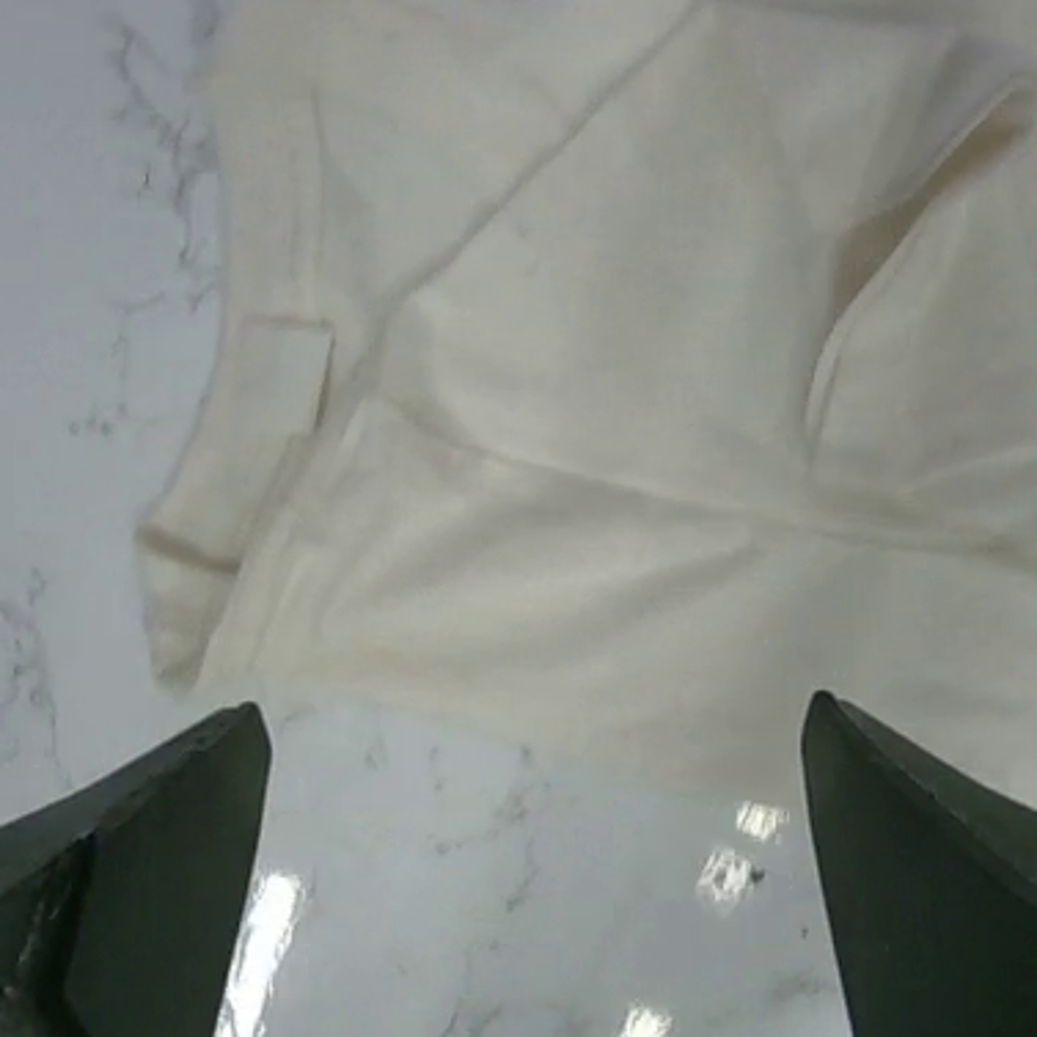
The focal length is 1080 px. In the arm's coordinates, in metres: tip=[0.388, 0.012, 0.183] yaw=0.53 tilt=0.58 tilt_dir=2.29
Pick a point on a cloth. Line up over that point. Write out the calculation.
Cloth: pixel (639, 419)
Where the gripper would land: (609, 477)
Offset right in the image ≈ 0.008 m
Offset up in the image ≈ 0.017 m
Image right, in the arm's axes = (cos(yaw), sin(yaw)) = (cos(0.53), sin(0.53)) = (0.863, 0.506)
Image up, in the arm's axes = (-sin(yaw), cos(yaw)) = (-0.506, 0.863)
Move = offset right × image right + offset up × image up = 0.008 × (0.863, 0.506) + 0.017 × (-0.506, 0.863) = (-0.002, 0.019) m
Target = tip + move = (0.388, 0.012) + (-0.002, 0.019) = (0.386, 0.031) m
Distance to move = √((-0.002)² + 0.019²) = 0.019 m
Already lined up (within 0.02 m)? 0.019 < 0.02, so yes
